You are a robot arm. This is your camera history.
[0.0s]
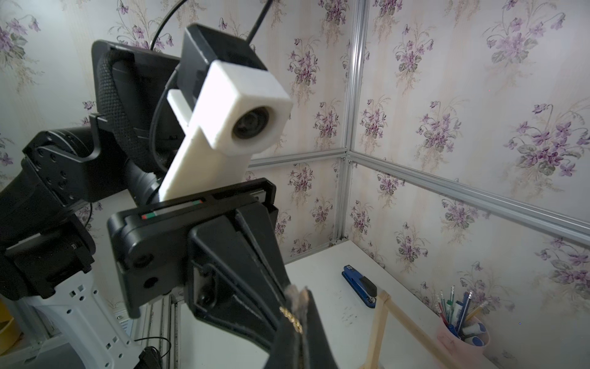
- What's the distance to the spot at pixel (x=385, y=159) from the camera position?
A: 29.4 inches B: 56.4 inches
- A
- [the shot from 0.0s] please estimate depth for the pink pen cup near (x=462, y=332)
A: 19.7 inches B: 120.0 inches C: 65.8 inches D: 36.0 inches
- A
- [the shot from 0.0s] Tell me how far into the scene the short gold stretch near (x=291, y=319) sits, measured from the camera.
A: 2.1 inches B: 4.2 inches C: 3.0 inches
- C
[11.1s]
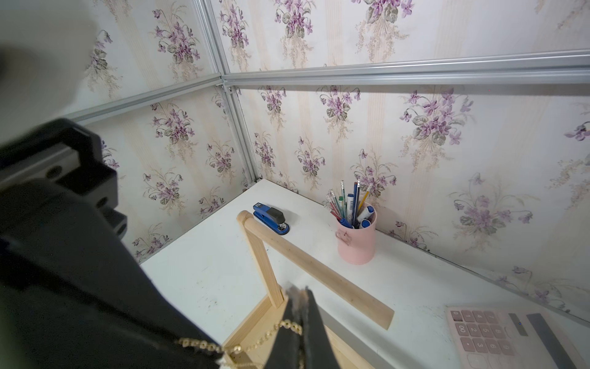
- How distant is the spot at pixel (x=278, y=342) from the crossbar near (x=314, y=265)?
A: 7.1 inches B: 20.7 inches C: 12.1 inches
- A
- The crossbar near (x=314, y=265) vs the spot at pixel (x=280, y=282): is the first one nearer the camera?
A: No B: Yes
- B
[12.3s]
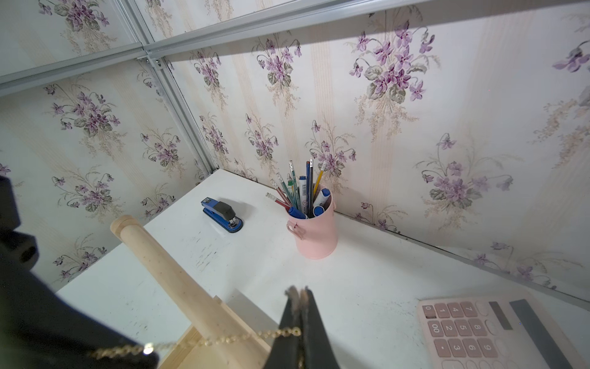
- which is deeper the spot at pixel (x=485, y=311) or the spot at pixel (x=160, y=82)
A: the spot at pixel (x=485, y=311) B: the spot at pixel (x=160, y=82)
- B
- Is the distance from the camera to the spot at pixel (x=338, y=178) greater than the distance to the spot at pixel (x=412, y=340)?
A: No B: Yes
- B
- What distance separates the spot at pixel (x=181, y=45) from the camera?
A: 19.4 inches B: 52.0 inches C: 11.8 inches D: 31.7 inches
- A
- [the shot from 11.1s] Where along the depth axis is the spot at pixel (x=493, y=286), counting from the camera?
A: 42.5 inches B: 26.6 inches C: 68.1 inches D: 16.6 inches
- D
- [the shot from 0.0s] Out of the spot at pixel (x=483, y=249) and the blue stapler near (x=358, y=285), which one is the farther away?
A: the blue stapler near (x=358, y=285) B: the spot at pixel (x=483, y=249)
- A
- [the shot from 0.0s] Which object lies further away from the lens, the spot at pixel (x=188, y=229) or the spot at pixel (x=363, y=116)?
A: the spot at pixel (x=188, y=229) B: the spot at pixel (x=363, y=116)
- B
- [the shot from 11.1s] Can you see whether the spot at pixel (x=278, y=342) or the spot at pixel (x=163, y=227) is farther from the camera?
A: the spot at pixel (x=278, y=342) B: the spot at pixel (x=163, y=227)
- B
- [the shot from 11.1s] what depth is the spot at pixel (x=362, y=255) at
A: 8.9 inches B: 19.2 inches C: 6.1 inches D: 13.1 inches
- B
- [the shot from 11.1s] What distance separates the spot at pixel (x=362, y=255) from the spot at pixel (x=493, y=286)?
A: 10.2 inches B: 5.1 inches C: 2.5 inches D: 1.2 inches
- A
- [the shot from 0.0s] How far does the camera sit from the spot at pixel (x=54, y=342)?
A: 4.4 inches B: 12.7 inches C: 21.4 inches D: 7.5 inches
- C
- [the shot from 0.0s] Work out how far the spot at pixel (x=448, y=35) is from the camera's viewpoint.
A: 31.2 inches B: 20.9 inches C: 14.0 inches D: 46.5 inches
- B
